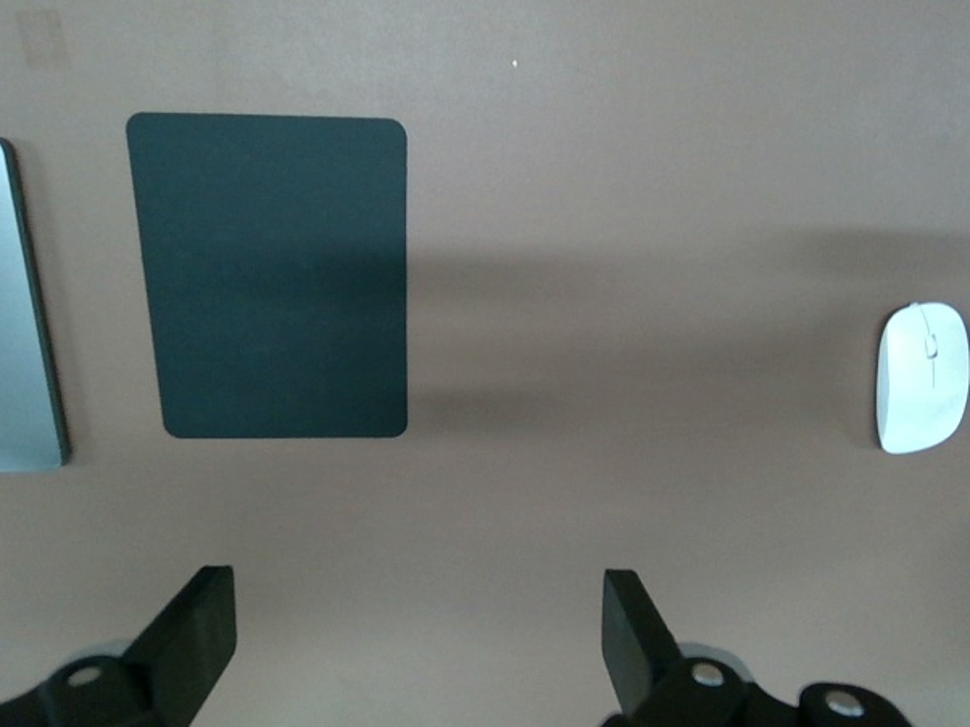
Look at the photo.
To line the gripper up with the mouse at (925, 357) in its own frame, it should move 32.9 centimetres right and 3.3 centimetres up.
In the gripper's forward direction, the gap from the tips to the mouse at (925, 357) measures 26.4 centimetres.
